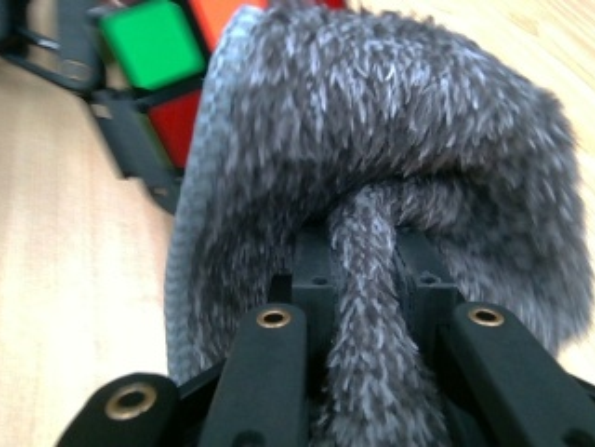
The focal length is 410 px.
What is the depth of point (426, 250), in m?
0.086
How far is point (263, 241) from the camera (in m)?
0.090
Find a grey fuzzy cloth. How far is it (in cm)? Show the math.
Pixel: (385, 203)
Edges: (180, 198), (592, 271)
Size in pixels = √((592 − 180)² + (271 − 198)²) = 418 px
Real size ≈ 9.4 cm
Depth = focal length × real size ÷ size in pixels = 410 × 9.4 ÷ 418 = 9.2 cm
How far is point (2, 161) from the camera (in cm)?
21.0
